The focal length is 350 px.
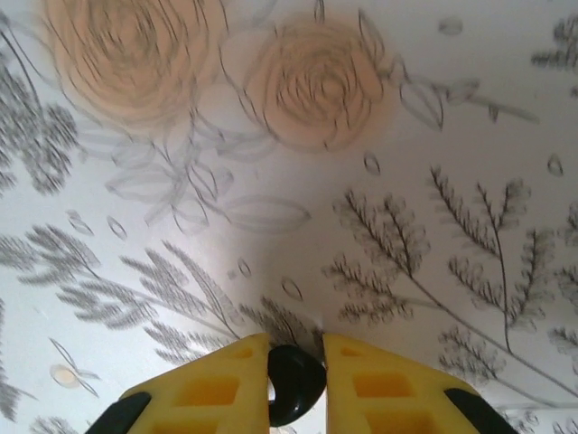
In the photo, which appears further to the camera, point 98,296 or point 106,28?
point 98,296

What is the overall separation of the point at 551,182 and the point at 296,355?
72mm

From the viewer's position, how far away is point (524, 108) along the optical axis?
0.231ft

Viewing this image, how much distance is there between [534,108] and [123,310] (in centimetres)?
11.2

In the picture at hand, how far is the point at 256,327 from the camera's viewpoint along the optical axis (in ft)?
0.313

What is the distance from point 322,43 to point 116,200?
0.062 meters

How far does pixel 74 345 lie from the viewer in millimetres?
106

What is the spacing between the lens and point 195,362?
0.247ft

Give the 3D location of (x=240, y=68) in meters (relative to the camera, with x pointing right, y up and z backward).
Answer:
(-0.011, 0.032, -0.075)

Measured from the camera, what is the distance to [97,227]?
92 mm

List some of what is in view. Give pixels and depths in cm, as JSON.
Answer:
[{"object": "small rounded black earbud", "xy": [293, 384], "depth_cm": 9.2}]

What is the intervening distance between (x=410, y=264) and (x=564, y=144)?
0.132 ft

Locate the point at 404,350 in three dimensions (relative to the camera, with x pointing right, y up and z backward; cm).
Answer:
(2.9, -3.5, -9.2)

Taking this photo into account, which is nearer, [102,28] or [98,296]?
[102,28]

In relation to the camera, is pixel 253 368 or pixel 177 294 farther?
pixel 177 294

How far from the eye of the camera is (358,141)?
76mm

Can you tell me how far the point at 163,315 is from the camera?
9.8 centimetres

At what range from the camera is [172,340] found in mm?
100
